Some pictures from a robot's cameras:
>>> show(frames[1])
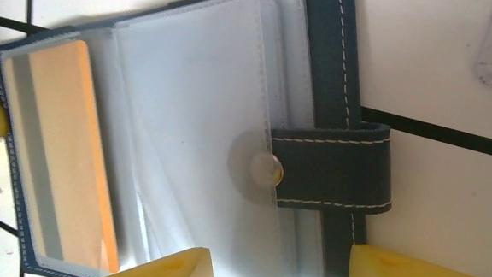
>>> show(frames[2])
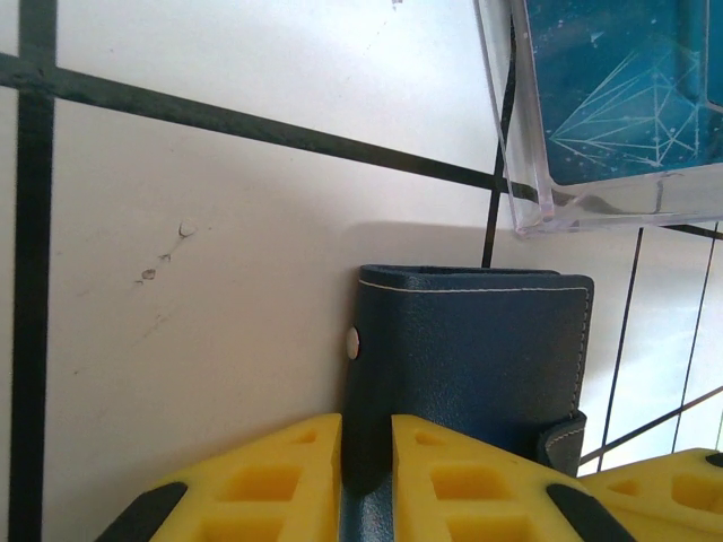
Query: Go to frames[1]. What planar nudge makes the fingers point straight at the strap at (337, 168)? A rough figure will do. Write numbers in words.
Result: one inch right, one inch up
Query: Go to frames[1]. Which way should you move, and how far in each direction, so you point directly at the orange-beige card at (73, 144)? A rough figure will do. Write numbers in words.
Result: three inches left, one inch up
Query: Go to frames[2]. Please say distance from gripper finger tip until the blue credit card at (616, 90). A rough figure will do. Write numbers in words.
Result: four inches
